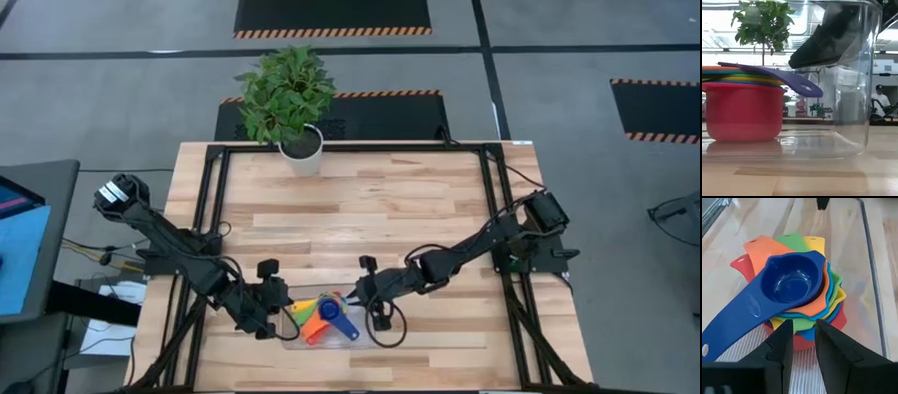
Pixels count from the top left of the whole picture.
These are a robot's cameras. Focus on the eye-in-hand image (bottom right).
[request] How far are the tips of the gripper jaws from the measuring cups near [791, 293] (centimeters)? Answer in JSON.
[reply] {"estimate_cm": 5.4}
